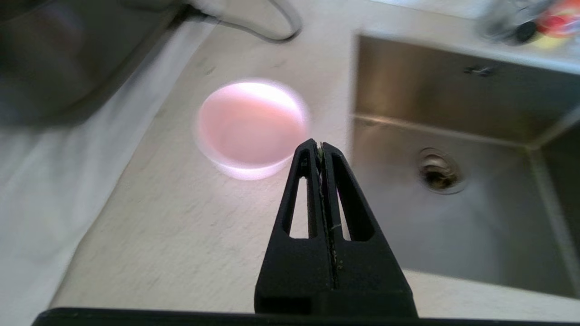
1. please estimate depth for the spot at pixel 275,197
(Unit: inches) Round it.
Roughly 13 in
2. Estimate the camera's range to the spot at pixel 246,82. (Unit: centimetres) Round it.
Roughly 35 cm
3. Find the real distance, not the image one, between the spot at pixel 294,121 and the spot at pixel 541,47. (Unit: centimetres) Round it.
Roughly 50 cm
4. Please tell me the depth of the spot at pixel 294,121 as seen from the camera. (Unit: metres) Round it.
Roughly 0.35 m
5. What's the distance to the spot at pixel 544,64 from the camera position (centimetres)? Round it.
Roughly 51 cm
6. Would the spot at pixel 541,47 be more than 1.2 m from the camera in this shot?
No
